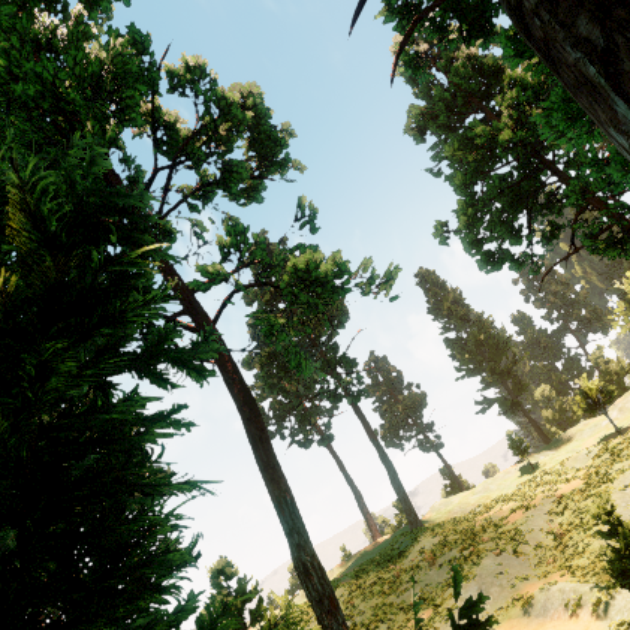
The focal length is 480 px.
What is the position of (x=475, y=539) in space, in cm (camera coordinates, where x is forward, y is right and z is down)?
(2465, 891, 1252)

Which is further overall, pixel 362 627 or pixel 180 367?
pixel 362 627

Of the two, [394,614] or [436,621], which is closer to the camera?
[436,621]

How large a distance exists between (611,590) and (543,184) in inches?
581

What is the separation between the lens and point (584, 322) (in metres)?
63.0

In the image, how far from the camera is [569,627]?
13578mm

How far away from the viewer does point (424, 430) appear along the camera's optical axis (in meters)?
54.9

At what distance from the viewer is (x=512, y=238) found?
19.1 m

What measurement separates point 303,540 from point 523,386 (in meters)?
47.6

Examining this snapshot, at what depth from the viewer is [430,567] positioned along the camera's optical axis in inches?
987

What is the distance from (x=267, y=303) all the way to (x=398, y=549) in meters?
24.4

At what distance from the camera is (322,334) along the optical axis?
135 ft

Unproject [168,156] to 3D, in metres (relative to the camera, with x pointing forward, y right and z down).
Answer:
(12.37, -3.39, -3.69)

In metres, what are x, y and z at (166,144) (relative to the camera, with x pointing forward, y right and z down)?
(12.31, -3.40, -3.95)

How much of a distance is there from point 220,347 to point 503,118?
58.6ft

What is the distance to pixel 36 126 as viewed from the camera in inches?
467

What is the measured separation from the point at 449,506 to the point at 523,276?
1754 inches

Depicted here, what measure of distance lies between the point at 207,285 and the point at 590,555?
1816cm

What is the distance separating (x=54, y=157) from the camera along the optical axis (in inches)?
137

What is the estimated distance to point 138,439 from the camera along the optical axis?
2.01m

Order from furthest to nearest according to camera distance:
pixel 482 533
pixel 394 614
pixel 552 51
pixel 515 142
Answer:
pixel 482 533 → pixel 394 614 → pixel 515 142 → pixel 552 51

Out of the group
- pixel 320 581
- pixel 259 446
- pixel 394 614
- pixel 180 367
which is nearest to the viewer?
pixel 180 367

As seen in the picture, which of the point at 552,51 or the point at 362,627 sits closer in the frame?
the point at 552,51
